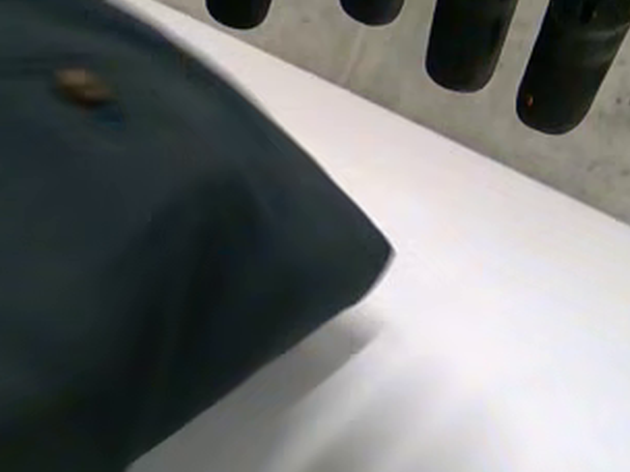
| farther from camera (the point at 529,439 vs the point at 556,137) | The point at 556,137. |
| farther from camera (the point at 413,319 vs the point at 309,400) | The point at 413,319. |
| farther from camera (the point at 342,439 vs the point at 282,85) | The point at 282,85. |
